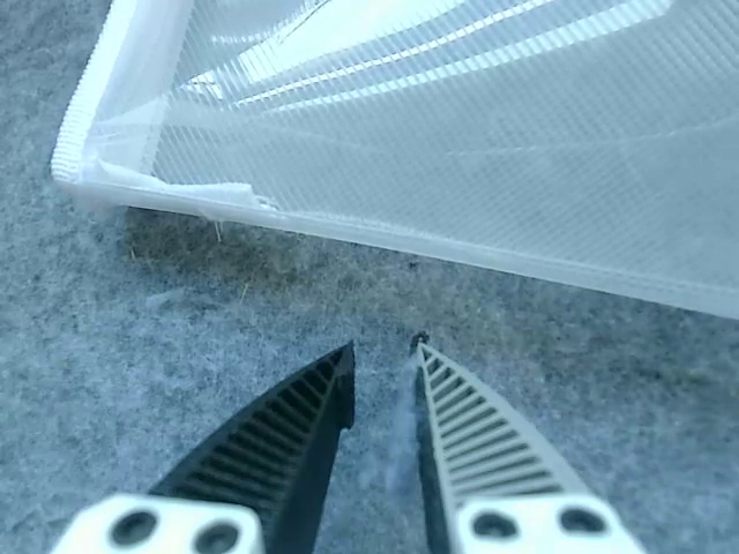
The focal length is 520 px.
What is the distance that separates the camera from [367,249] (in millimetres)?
161

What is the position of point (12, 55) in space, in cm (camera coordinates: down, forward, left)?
(-8.4, 19.6, 13.5)

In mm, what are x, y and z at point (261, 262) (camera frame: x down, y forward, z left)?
(-5, 166, 35)

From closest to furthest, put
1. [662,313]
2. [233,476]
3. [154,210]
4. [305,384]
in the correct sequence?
1. [233,476]
2. [305,384]
3. [662,313]
4. [154,210]

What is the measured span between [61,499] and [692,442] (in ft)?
0.613

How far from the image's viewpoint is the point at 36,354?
6.86 inches

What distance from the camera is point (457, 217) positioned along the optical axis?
15.2 centimetres

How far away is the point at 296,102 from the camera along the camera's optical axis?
0.168 meters

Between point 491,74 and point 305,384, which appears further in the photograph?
point 491,74

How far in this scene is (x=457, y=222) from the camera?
0.152 meters

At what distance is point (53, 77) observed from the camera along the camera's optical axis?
0.627ft

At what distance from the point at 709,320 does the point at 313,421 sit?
112 mm

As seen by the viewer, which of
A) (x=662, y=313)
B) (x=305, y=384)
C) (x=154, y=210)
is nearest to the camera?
(x=305, y=384)

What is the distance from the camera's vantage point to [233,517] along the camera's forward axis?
0.074 meters

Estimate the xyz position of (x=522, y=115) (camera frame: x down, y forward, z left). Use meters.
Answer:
(-0.047, 0.152, -0.044)

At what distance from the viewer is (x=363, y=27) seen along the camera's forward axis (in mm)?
170

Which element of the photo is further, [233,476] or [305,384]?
[305,384]

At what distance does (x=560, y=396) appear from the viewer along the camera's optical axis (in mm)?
149

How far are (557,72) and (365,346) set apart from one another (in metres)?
0.098

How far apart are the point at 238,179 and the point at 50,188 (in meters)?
0.071

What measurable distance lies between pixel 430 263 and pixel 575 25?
0.267ft

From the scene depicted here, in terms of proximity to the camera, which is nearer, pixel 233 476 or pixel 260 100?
pixel 233 476

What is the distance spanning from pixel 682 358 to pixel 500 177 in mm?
71
